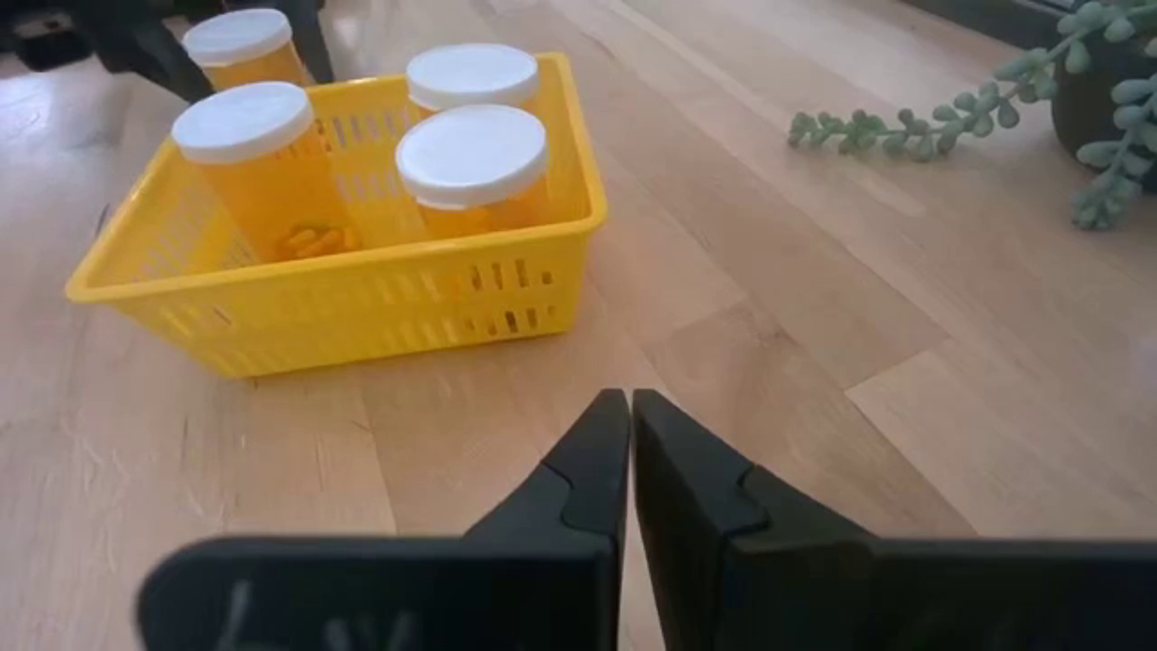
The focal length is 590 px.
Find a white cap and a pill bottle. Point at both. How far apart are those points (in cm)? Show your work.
White cap: at (472, 152), depth ≈ 17.7 cm
Pill bottle: at (246, 136), depth ≈ 19.2 cm
Gap in the image plane ≈ 7.8 cm
Depth gap = 19.2 - 17.7 = 1.5 cm
Distance = √(gap in the image plane² + depth gap²) = √(7.8² + 1.5²) = 7.9 cm
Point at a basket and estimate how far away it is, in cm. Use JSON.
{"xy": [407, 297], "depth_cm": 18.5}
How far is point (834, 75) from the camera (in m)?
0.328
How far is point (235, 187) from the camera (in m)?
0.202
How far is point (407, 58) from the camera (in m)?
0.386
